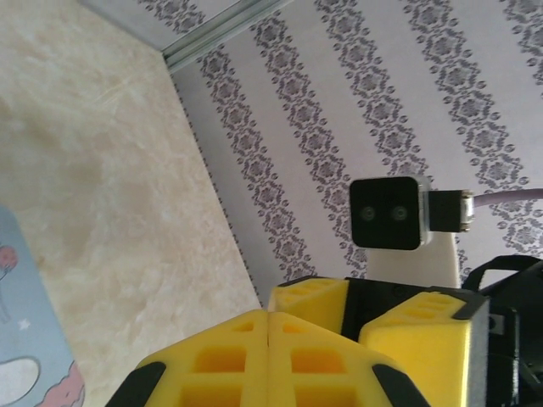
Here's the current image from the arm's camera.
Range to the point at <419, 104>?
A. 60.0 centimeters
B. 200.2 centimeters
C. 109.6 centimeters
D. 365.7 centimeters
A. 60.0 centimeters
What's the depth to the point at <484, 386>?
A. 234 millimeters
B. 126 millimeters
B. 126 millimeters
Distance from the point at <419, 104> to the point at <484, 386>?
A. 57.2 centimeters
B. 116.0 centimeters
A. 57.2 centimeters
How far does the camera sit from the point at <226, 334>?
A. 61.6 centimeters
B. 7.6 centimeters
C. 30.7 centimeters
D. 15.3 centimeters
B. 7.6 centimeters
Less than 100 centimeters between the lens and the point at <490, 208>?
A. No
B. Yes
B. Yes
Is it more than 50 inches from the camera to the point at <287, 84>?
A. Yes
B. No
B. No
